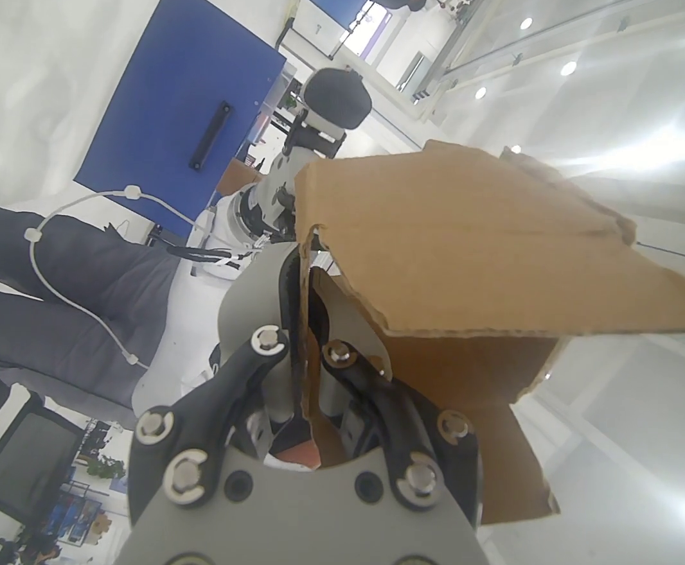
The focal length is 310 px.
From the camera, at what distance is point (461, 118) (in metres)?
6.345

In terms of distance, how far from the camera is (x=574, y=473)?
4.031m

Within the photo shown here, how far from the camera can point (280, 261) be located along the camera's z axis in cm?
11.6

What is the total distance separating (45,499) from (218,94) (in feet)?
5.799

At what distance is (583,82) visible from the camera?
434.2 centimetres

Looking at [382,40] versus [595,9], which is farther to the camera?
[382,40]

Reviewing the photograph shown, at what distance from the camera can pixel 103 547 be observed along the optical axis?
3831mm

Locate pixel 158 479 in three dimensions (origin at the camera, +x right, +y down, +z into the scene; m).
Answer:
(-0.039, 0.042, 0.061)

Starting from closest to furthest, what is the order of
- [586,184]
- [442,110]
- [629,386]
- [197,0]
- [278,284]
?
[278,284] < [197,0] < [629,386] < [586,184] < [442,110]

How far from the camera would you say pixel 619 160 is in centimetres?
409.4

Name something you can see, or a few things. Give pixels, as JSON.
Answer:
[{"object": "carton", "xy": [473, 255]}]

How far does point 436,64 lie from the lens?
5968 millimetres

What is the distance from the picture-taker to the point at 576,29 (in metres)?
4.064

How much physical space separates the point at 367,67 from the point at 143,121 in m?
6.333

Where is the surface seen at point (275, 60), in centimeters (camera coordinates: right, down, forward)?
(-12.3, -41.8, 54.5)

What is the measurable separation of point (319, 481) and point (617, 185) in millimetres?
5670

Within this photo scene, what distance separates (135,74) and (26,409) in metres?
1.591

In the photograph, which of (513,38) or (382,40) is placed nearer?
(513,38)
